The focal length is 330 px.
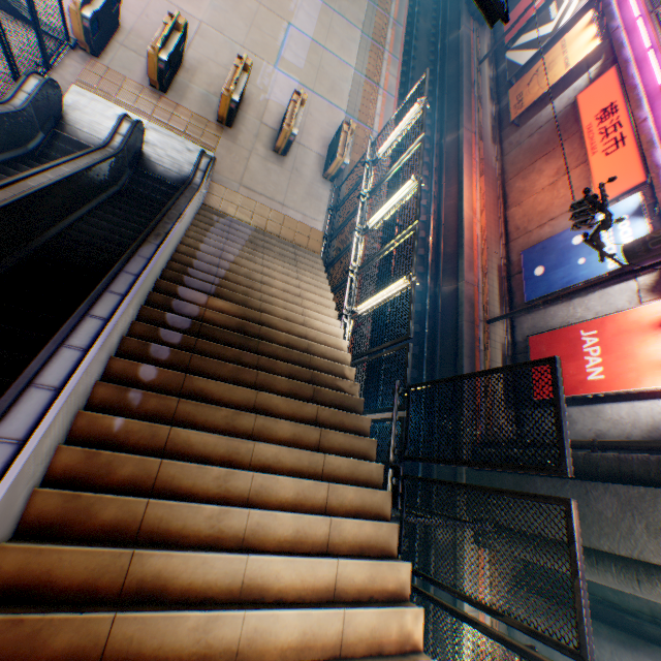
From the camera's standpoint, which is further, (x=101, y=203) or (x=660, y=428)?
(x=660, y=428)

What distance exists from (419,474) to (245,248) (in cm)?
975

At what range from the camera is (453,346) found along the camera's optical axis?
1411cm

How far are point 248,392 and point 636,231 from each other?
1373cm

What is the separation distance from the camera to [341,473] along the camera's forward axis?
4.68 meters

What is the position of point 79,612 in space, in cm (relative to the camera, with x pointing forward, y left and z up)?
(246, 187, -210)

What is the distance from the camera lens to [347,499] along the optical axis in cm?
437

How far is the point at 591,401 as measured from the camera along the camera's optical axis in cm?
1140

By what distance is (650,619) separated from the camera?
868cm

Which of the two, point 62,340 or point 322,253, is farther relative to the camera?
point 322,253

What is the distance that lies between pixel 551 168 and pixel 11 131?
19.8 meters

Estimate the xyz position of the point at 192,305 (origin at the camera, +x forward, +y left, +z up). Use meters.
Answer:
(5.85, 2.44, 0.45)

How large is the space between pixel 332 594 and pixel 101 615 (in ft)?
6.95

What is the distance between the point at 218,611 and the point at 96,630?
2.90 feet

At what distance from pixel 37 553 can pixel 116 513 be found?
0.58 m

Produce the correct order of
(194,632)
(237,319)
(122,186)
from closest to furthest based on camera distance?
1. (194,632)
2. (237,319)
3. (122,186)

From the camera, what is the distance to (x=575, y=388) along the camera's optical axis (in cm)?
1131

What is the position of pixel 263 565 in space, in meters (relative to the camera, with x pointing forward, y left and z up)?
(3.29, 0.66, -2.34)

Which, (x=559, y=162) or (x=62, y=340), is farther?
(x=559, y=162)

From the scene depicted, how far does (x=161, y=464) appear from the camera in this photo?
3.54 metres

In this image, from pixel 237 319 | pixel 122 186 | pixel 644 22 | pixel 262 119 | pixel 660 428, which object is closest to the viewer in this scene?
pixel 237 319

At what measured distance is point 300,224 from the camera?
11.5 meters

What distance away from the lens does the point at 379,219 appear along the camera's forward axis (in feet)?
27.8
